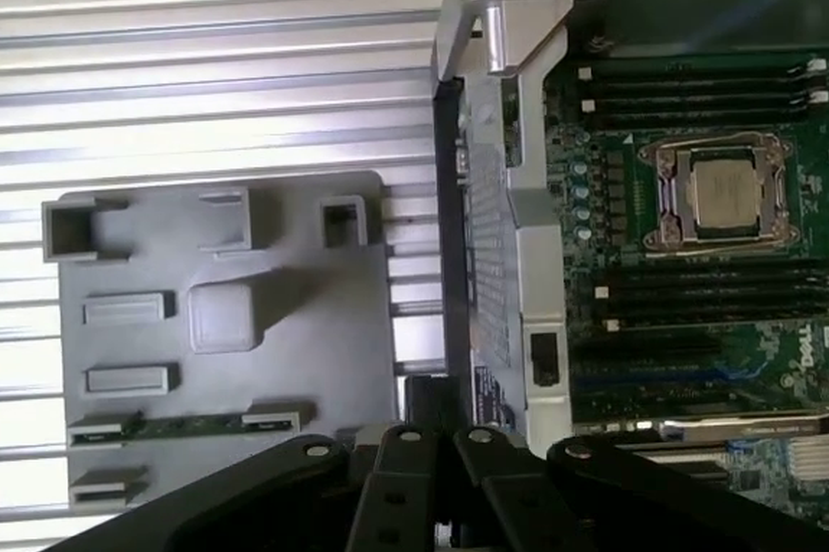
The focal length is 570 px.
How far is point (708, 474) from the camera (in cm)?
35.3
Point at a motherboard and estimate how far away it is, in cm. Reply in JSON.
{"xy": [699, 170], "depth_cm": 35.8}
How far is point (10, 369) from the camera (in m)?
0.380
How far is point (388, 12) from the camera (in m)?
0.390
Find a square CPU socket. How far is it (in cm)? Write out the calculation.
Position in the image: (723, 202)
Endpoints: (658, 198), (784, 189)
Size in pixels = sqrt((784 - 658)^2 + (198 - 189)^2) = 126 px
Actual size ≈ 8.2 cm
Distance from the camera = focal length * actual size / size in pixels = 570 * 8.2 / 126 = 37.1 cm
